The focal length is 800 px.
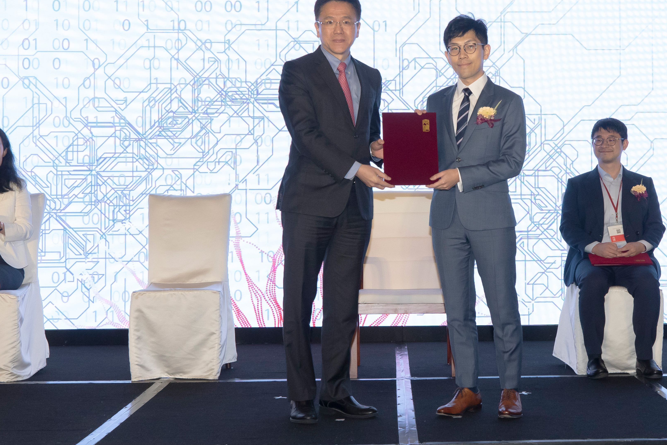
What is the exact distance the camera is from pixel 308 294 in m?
3.02

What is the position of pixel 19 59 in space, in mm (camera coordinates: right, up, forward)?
(-1833, 955, 4805)

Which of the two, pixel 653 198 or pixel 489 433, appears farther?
pixel 653 198

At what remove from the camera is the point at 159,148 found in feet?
15.8

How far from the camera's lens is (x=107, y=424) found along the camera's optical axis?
307cm

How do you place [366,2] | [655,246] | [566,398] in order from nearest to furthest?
[566,398] < [655,246] < [366,2]

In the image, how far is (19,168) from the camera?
4883 millimetres

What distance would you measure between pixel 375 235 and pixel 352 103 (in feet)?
4.73

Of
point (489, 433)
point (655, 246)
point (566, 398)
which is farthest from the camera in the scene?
point (655, 246)

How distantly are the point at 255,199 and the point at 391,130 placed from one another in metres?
2.13

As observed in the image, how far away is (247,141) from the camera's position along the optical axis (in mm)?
4799

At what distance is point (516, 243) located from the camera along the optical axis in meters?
3.88

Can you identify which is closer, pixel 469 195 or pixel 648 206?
pixel 469 195

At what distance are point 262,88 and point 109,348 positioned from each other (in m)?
1.75

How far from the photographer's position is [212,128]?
15.8 ft

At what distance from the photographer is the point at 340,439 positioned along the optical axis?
274cm

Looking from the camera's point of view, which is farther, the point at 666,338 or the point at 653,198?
the point at 666,338

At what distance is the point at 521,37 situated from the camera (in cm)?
468

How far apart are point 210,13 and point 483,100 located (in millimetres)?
2315

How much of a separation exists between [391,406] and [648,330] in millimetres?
1332

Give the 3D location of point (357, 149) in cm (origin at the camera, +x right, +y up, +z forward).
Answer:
(9, 28, 301)

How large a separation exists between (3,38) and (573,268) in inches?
138

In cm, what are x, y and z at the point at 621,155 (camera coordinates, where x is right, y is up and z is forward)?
(174, 40, 471)
